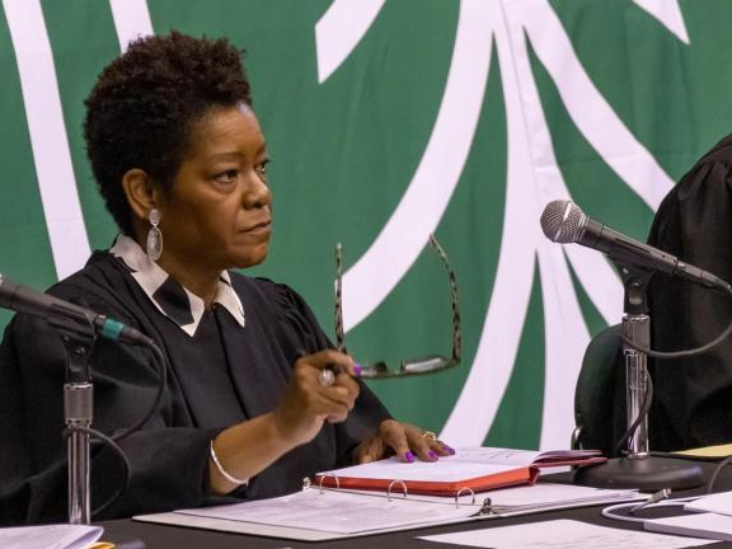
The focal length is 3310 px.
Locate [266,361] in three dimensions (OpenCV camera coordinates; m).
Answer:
(-0.20, 0.17, 6.60)

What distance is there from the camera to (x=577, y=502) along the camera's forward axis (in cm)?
531

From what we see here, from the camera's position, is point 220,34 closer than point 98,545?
No

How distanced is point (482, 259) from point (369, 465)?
3.82m

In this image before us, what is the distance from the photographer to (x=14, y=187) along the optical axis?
7796 mm

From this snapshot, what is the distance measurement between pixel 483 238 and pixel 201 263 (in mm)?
3491

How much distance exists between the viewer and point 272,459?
5.48m

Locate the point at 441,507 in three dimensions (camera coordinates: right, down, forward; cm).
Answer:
(12, 37, 528)

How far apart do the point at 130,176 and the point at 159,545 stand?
5.77 feet

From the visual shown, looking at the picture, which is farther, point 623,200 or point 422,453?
point 623,200

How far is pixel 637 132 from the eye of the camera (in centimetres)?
1070

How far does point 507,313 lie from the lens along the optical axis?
9940 millimetres

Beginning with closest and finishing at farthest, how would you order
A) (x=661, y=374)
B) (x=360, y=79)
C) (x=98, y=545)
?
(x=98, y=545)
(x=661, y=374)
(x=360, y=79)

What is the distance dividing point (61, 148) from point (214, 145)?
170 centimetres

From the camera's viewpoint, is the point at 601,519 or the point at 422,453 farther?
the point at 422,453

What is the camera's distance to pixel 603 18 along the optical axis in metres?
10.5

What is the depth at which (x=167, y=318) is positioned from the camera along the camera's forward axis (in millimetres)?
6287

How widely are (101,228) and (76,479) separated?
11.0 ft

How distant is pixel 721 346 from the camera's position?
7352mm

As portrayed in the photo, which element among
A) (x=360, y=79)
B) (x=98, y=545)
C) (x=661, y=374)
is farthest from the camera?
(x=360, y=79)

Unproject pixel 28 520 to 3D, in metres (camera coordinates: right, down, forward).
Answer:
(-0.59, 0.43, 5.79)

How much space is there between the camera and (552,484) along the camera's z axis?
577cm

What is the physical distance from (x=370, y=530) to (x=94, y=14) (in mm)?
3469
